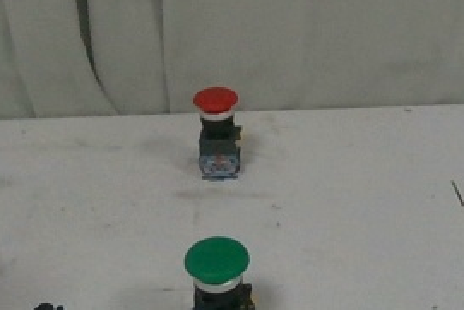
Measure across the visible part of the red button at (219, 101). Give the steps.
True size ≈ 3.7 cm
Edge pixels: (194, 101), (237, 101)
Size in pixels = 237 − 194 = 43 px
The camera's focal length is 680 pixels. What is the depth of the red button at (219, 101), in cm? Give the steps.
Distance from the camera = focal length × true size / size in pixels = 680 × 3.7 / 43 = 58.5 cm
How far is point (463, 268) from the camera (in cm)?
50.3
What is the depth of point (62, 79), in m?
0.68
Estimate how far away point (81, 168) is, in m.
0.63
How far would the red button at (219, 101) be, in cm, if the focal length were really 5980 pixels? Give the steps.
Distance from the camera = focal length × true size / size in pixels = 5980 × 3.7 / 43 = 514.6 cm
